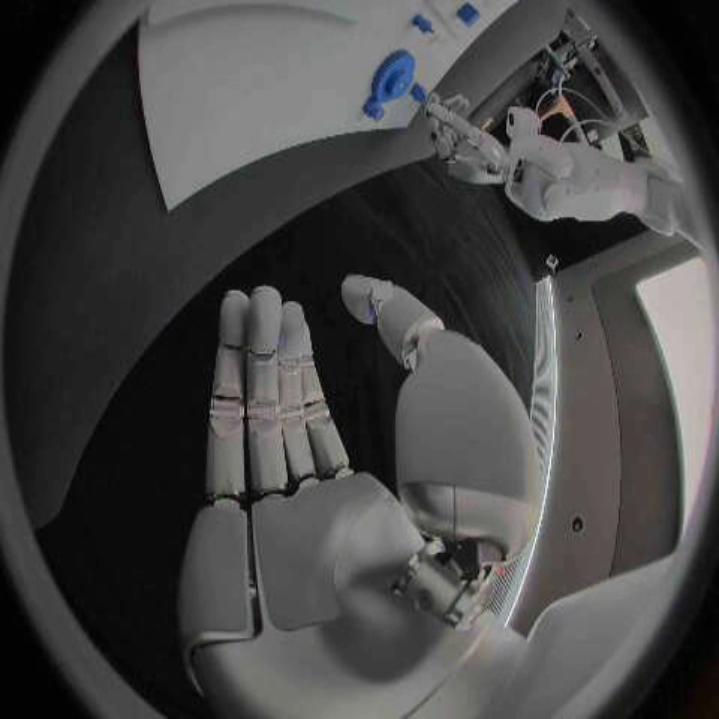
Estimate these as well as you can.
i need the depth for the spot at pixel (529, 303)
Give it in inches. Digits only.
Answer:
66.2
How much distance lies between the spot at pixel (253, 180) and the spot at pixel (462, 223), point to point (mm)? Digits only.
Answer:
1509
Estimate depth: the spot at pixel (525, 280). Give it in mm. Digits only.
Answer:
1750
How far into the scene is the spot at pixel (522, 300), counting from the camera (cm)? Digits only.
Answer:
156.3
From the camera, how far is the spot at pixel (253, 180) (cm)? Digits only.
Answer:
16.4
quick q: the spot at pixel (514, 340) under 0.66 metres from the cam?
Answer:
No.
